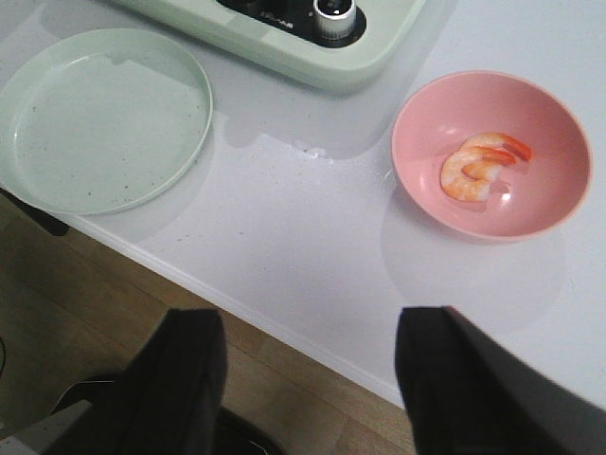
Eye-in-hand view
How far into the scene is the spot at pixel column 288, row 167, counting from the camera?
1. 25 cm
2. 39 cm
2. 39 cm
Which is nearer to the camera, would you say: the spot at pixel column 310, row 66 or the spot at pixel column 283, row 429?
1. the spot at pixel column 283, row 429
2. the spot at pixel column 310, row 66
2. the spot at pixel column 310, row 66
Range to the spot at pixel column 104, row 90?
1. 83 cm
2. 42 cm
2. 42 cm
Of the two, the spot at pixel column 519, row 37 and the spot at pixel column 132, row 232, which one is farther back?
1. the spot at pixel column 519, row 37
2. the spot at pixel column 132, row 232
1. the spot at pixel column 519, row 37
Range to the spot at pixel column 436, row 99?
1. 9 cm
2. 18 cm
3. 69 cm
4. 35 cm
4. 35 cm
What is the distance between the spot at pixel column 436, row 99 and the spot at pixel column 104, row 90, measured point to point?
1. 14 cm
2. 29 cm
2. 29 cm
